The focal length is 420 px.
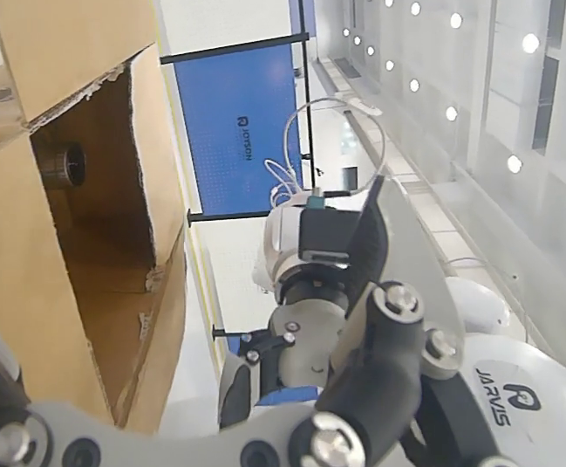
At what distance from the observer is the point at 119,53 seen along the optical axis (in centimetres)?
28.8

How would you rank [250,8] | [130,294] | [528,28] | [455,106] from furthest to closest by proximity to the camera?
[455,106], [528,28], [250,8], [130,294]

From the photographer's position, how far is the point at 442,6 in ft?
20.03

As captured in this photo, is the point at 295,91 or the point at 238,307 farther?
the point at 238,307

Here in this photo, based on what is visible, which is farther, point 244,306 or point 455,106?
point 455,106

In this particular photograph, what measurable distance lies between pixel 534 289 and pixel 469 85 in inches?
105.06

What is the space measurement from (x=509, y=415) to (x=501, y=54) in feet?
19.94

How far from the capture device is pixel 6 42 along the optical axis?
5.74 inches

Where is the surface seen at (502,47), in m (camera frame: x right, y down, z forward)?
(2.685, -2.272, 5.498)

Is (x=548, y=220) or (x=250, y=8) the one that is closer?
(x=250, y=8)

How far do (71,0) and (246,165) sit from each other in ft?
11.20

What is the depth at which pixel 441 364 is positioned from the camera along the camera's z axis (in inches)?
3.63

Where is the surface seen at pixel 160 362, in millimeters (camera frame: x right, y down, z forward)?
(-115, 124, 404)

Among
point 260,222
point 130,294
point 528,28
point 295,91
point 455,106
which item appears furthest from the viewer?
point 455,106

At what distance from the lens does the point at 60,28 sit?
0.628ft

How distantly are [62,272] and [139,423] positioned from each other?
0.17m

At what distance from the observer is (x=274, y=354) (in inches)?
13.09

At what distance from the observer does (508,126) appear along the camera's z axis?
5739mm

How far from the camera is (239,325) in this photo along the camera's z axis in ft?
14.83

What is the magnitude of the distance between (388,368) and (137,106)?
33.8cm

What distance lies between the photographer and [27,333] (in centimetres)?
18.6

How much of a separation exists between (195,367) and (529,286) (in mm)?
4302

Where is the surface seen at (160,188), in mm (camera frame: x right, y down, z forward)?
(-130, -47, 440)
